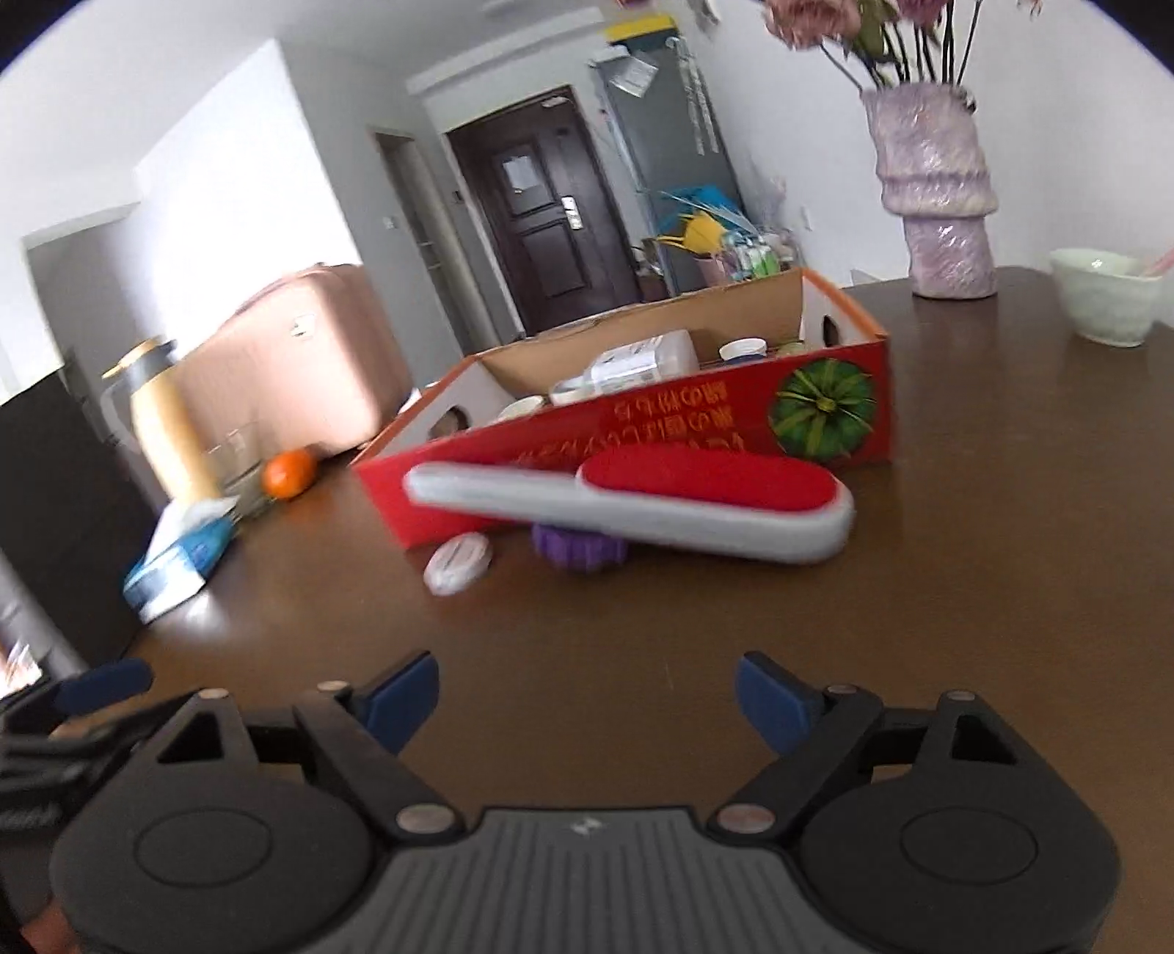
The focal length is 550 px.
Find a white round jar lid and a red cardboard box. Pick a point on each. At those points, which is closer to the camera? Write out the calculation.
White round jar lid: pixel (457, 563), depth ≈ 30.6 cm
Red cardboard box: pixel (734, 433), depth ≈ 27.0 cm
Compare the depths: 27.0 < 30.6
Closer to the camera: red cardboard box
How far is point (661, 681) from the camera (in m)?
0.202
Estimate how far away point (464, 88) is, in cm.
340.4
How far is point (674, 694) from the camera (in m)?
0.194
